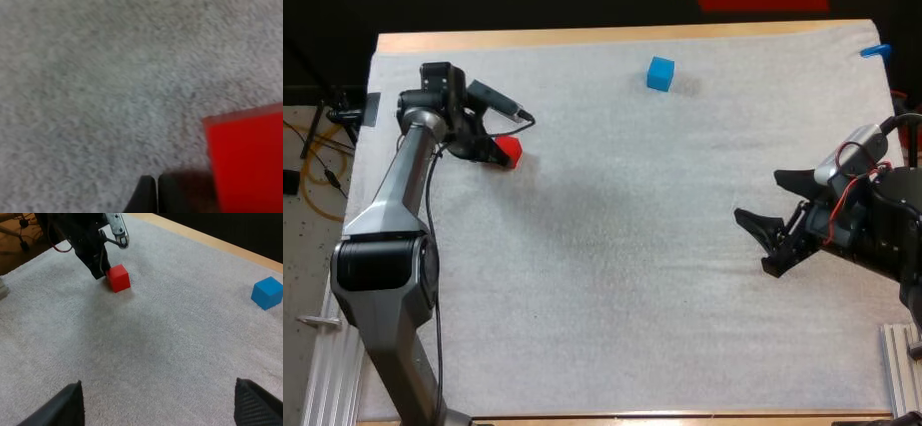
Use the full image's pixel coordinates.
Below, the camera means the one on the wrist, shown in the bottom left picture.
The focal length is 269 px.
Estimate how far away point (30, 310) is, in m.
0.60
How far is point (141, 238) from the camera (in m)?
0.73
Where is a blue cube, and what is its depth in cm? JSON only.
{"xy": [267, 293], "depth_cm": 49.4}
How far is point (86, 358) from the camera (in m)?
0.50
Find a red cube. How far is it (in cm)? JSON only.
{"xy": [118, 278], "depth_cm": 57.4}
